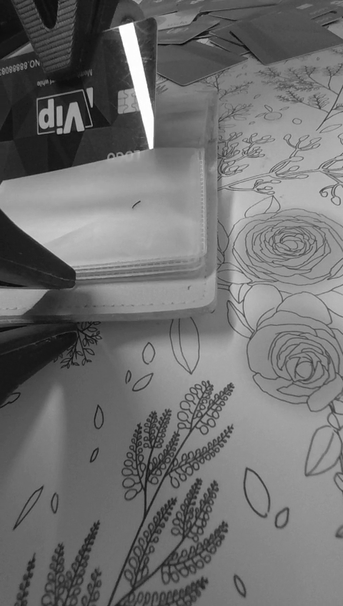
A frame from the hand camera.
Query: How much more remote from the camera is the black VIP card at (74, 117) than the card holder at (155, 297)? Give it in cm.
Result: approx. 3.9 centimetres
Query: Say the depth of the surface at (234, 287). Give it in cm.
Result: approx. 9.6 centimetres
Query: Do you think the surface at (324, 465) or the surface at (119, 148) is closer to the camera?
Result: the surface at (324, 465)
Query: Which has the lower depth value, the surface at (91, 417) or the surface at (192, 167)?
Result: the surface at (91, 417)
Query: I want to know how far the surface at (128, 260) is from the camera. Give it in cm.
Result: approx. 9.5 centimetres
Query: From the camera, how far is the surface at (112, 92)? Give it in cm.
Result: approx. 12.1 centimetres
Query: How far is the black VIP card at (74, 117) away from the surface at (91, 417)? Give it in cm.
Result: approx. 12.0 centimetres
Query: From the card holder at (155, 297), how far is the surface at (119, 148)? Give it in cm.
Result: approx. 7.2 centimetres
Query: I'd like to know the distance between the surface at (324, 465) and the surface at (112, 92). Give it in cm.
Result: approx. 14.3 centimetres
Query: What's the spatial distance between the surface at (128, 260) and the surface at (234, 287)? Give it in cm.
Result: approx. 3.4 centimetres
